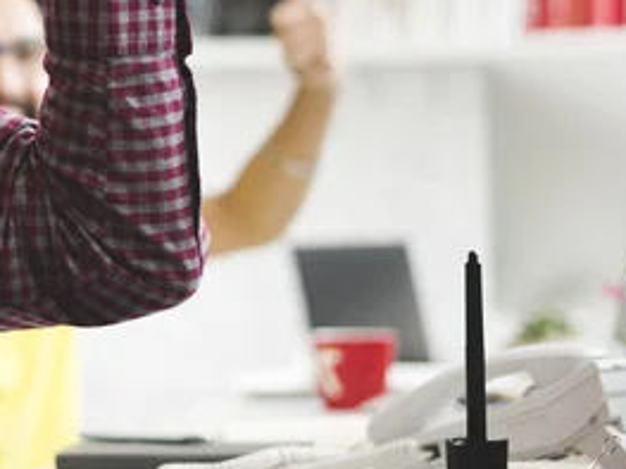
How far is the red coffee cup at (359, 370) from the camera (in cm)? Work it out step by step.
Edges: (312, 353), (396, 353)
Physical size ≈ 10.0 cm
Size in the image = 396 - 312 = 84 px
Focal length ≈ 1810 px
Depth = focal length × physical size / size in the image = 1810 × 10.0 / 84 = 215.5 cm
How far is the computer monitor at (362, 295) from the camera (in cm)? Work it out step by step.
Edges: (295, 249), (430, 359)
Physical size ≈ 26.6 cm
Size in the image = √((430 - 295)² + (359 - 249)²) = 174 px
Depth = focal length × physical size / size in the image = 1810 × 26.6 / 174 = 276.7 cm
